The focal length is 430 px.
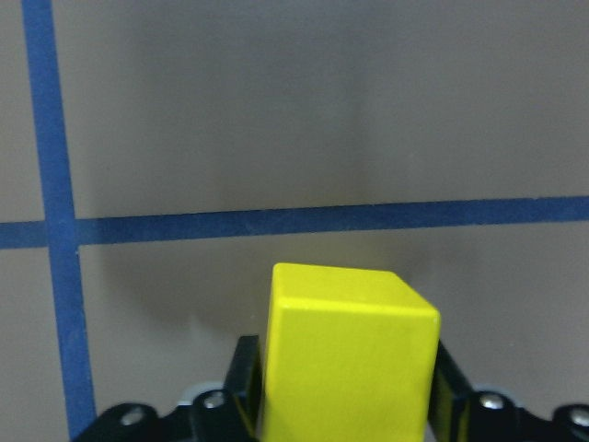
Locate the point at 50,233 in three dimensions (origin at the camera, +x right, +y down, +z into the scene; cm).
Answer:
(-9.4, 0.5, 16.1)

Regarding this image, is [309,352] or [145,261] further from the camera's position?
[145,261]

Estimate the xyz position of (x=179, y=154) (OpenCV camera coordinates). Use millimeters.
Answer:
(-45, -24, 160)

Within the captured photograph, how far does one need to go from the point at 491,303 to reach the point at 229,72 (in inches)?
5.47

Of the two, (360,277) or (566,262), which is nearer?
(360,277)

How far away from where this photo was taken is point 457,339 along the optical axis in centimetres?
18.0

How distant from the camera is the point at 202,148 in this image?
0.525ft

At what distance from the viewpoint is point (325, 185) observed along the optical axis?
0.166 metres

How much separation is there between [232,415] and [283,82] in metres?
0.113

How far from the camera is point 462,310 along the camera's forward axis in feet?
0.582

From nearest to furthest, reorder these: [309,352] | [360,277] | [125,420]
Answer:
[125,420] → [309,352] → [360,277]

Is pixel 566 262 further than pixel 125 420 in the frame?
Yes

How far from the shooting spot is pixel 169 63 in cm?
15.5

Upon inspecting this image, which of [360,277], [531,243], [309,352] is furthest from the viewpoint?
[531,243]

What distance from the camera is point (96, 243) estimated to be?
16.3cm

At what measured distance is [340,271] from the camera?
0.529 ft

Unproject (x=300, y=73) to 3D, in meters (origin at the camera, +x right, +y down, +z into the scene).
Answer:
(-0.001, -0.054, 0.159)

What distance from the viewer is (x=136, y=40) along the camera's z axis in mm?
153

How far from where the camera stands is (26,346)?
0.547 feet

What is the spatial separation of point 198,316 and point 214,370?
0.024 m

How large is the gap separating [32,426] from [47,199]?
0.305 feet
